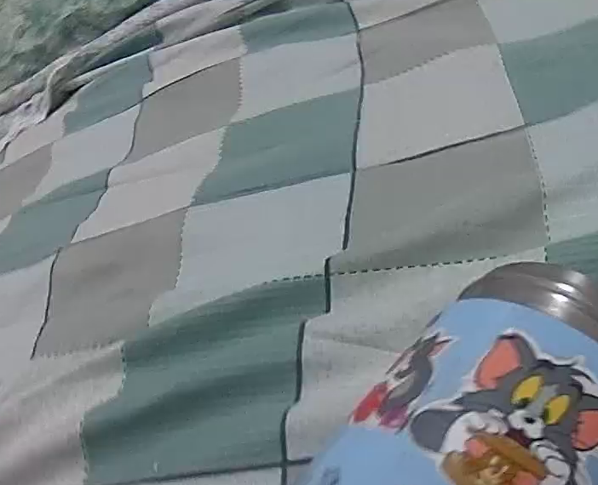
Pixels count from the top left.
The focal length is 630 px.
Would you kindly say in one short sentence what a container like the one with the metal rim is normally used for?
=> It is normally used for holding drinks.
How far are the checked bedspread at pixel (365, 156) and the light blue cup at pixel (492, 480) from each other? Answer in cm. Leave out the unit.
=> 27.7
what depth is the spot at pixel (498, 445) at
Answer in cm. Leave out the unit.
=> 10.4
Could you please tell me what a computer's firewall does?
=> Filters network traffic
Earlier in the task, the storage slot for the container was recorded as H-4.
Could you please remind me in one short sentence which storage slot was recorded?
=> The recorded storage slot was H-4.
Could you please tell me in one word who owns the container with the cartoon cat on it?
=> Unknown
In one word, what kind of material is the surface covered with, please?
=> Fabric
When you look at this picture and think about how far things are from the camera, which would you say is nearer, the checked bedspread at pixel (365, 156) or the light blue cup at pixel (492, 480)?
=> light blue cup
